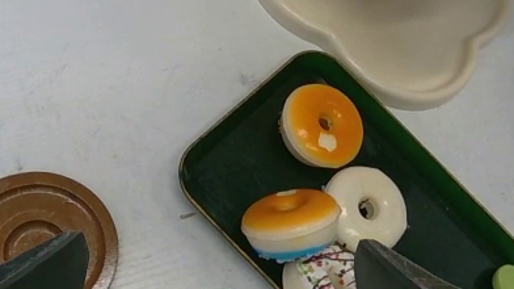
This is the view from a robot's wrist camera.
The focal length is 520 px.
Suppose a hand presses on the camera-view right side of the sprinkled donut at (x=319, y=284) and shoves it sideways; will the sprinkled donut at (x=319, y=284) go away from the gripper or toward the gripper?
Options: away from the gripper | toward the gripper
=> toward the gripper
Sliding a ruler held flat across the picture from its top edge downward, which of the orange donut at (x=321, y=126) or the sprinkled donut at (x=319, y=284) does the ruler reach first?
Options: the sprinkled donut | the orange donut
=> the orange donut
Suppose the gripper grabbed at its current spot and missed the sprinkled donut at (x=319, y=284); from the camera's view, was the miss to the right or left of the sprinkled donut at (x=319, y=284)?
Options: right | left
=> left
